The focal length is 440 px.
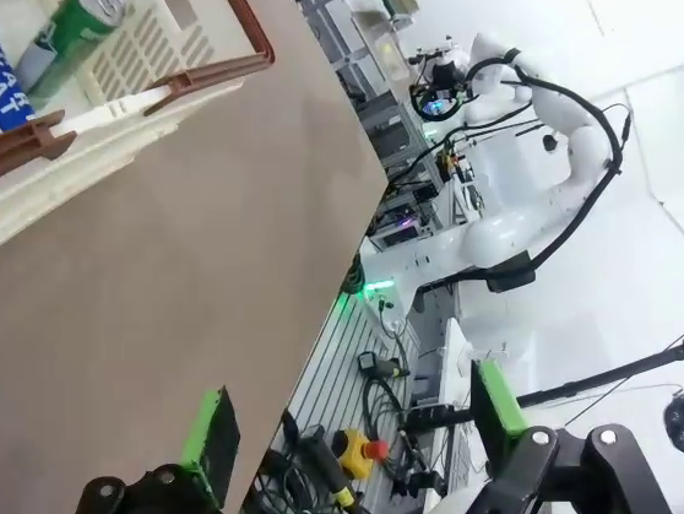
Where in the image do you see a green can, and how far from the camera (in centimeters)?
(69, 42), 28.3 centimeters

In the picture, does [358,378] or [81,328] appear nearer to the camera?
[81,328]

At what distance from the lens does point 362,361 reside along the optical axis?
1109mm

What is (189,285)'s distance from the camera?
1.641 ft

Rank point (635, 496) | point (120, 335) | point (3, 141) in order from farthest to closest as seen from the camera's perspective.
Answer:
point (120, 335)
point (3, 141)
point (635, 496)

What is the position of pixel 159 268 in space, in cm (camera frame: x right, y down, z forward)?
(-20.1, 1.3, 46.4)

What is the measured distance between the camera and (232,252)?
59.9 centimetres

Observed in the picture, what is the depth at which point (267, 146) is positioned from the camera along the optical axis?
0.787 m

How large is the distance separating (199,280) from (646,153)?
5.002m

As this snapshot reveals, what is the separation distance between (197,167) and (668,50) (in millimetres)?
4854

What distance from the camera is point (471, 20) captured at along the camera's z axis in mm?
3650

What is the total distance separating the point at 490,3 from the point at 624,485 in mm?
4405

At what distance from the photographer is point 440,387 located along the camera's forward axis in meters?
1.395

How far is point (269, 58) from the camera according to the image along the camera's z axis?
1.199ft

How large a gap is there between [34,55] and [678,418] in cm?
157.4

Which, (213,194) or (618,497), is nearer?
(618,497)

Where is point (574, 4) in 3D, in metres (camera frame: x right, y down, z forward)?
(2.216, -2.378, 3.331)

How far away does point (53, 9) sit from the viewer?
1.226 ft
